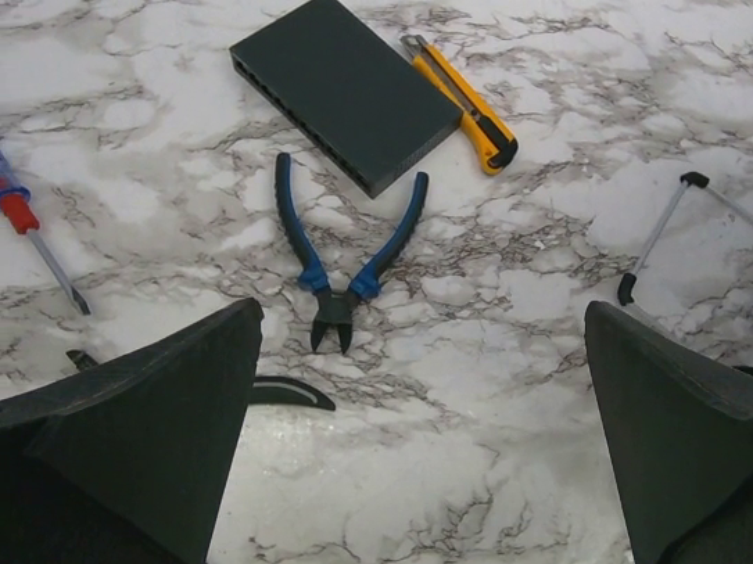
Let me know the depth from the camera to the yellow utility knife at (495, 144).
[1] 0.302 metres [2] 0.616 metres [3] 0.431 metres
[3]

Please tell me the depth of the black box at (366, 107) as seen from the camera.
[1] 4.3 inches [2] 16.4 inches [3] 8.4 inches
[2]

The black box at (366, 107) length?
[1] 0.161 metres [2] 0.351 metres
[1]

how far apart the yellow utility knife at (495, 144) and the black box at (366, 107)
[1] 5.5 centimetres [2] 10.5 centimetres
[2]

